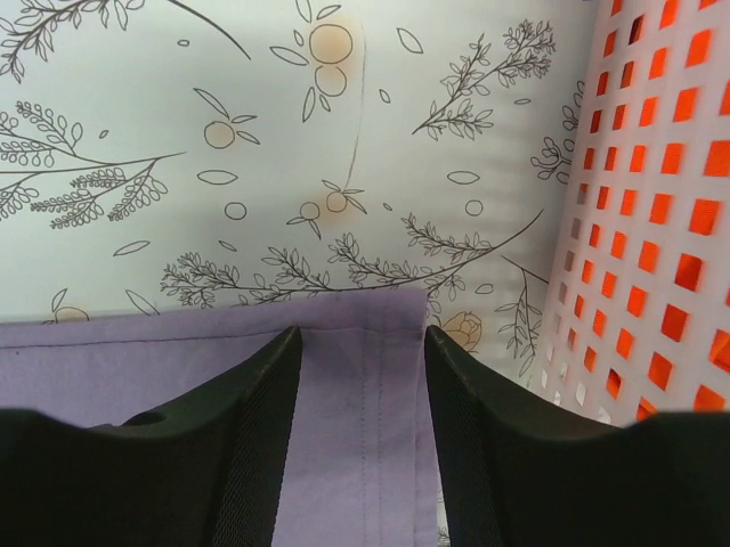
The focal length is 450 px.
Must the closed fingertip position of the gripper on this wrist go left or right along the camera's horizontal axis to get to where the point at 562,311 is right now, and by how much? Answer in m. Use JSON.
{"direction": "right", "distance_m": 0.071}

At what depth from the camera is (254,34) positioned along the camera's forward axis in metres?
0.127

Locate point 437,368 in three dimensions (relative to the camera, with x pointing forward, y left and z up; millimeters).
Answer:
(124, -20, -25)

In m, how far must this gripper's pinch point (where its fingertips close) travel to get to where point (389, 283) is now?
0.021

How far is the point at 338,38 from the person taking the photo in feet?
0.432

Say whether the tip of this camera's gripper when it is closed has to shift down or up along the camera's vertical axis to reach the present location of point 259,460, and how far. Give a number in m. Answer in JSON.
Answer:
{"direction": "down", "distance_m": 0.020}

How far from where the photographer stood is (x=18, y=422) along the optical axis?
0.035 meters

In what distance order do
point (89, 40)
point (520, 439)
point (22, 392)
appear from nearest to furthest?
point (520, 439), point (89, 40), point (22, 392)

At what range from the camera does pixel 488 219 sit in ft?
0.514

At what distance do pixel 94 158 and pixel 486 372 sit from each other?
4.79 inches

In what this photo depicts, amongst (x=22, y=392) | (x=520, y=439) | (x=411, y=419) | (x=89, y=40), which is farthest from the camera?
(x=411, y=419)

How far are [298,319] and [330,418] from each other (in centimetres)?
4.1

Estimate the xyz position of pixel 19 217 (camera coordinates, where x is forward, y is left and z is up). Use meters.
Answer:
(0.127, 0.099, 0.018)

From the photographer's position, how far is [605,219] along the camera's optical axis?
0.443 ft

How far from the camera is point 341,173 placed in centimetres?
14.2

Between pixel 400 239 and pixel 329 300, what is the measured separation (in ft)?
0.104

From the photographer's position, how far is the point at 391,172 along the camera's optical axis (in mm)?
145

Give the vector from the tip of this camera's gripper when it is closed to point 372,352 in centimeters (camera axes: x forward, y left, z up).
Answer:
(1.2, -0.4, -0.8)

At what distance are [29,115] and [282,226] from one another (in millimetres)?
74

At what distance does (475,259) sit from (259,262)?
0.075 meters

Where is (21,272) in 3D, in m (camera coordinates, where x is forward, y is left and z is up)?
(0.131, 0.102, 0.002)

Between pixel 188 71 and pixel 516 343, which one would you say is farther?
pixel 516 343

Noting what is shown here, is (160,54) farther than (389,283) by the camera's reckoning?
No

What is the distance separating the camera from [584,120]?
15.0 cm

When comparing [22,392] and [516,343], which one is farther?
[516,343]

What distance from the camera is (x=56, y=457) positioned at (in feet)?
0.127

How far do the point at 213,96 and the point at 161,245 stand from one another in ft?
0.155
